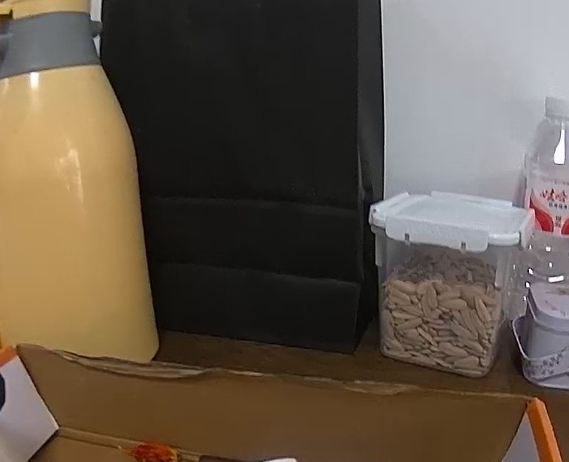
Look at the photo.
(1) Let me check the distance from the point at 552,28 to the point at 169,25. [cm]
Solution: About 34.8 cm apart.
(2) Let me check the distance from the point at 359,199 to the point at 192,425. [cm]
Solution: About 21.6 cm apart.
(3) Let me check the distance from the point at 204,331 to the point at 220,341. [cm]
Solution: About 2.2 cm apart.
